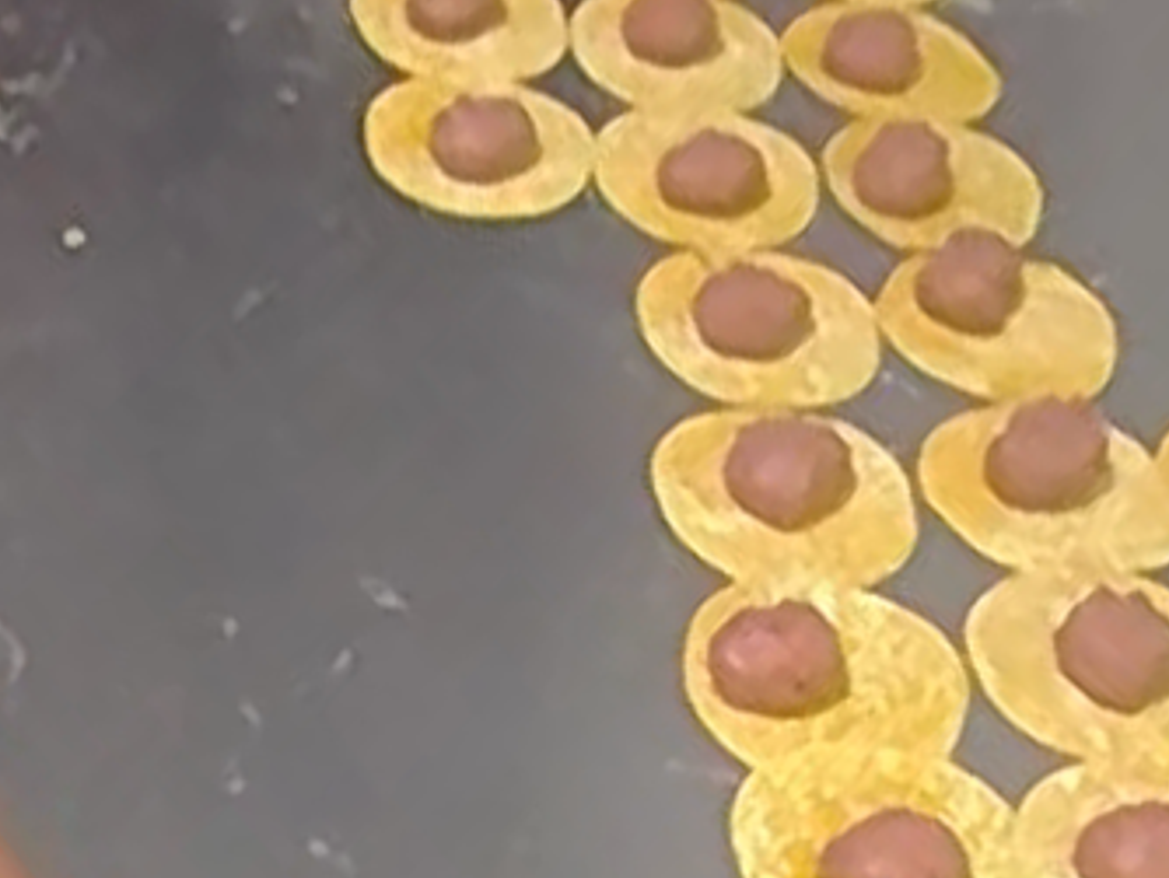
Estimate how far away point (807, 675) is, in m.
0.67
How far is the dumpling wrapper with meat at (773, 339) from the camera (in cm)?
79.1
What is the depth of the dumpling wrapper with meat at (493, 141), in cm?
84.6
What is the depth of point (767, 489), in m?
0.73
